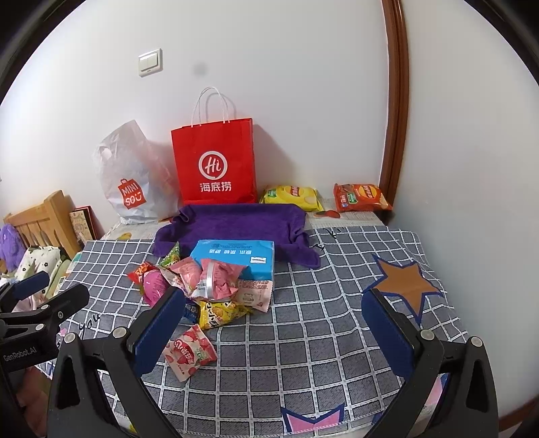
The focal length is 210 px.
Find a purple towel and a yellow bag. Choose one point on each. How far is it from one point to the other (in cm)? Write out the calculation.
Purple towel: pixel (278, 222), depth ≈ 54.8 cm
Yellow bag: pixel (304, 196), depth ≈ 62.8 cm
Difference across the image ≈ 11.6 cm
Depth difference = 62.8 − 54.8 = 8.0 cm
Distance = √(difference across the image² + depth difference²) = √(11.6² + 8.0²) = 14.1 cm
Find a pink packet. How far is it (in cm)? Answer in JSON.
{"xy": [253, 292], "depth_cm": 32.7}
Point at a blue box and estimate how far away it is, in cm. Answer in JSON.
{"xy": [257, 254], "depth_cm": 35.8}
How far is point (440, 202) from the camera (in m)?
0.42
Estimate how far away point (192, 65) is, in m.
0.45
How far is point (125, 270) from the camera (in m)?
0.38
